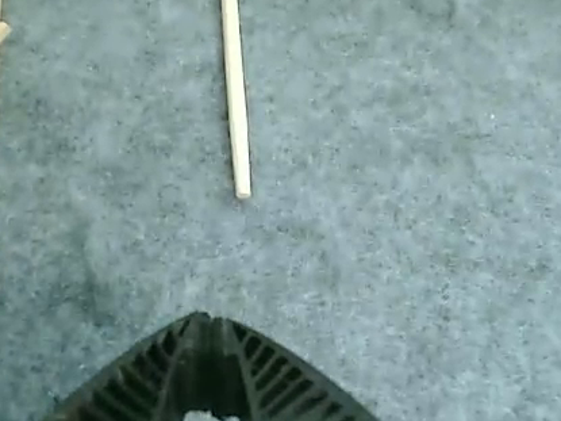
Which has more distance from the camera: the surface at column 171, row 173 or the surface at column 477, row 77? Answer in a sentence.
Ranking the surface at column 477, row 77 and the surface at column 171, row 173 by depth, the farther comes out as the surface at column 477, row 77.
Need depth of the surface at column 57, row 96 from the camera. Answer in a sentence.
Along the camera's viewing axis, the surface at column 57, row 96 is 8.0 in out.
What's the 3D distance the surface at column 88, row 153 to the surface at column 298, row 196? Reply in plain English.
Straight-line distance, the surface at column 88, row 153 to the surface at column 298, row 196: 2.7 in.
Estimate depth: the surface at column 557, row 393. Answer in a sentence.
The surface at column 557, row 393 sits 7.4 in from the camera.
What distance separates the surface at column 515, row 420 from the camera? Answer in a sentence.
The camera sees the surface at column 515, row 420 at a depth of 7.2 in.
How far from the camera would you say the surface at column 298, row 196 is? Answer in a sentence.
The distance between the camera and the surface at column 298, row 196 comes out to 7.9 in.
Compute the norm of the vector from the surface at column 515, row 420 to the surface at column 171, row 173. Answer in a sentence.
The segment joining the surface at column 515, row 420 and the surface at column 171, row 173 has a length of 5.1 in.
